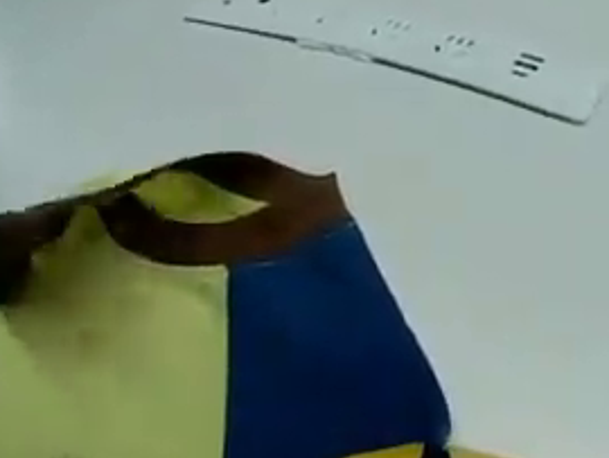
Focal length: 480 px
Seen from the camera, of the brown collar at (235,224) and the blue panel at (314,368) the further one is the brown collar.
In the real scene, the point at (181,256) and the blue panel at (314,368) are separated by 71 mm, point to point.
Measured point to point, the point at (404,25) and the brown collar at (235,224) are 182 mm apart.
